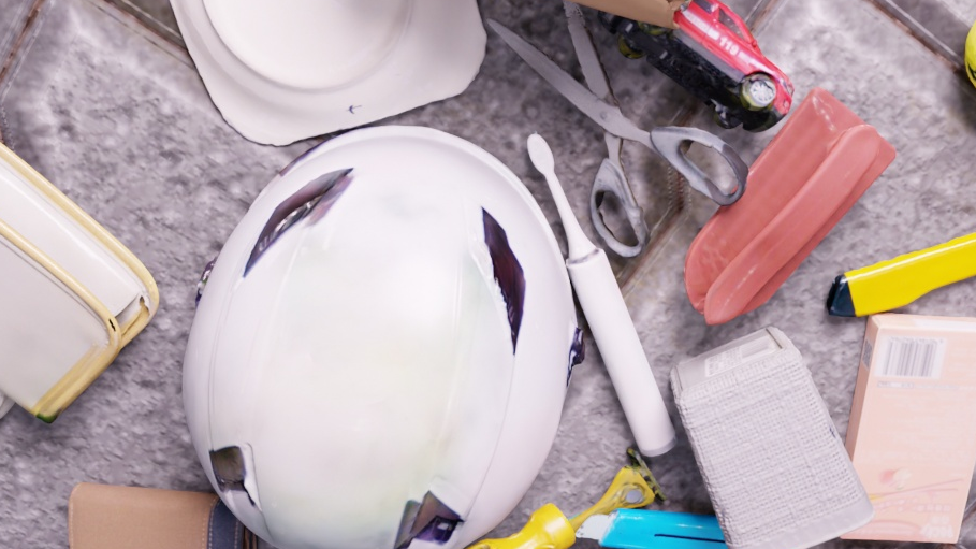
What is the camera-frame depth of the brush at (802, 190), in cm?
57.3
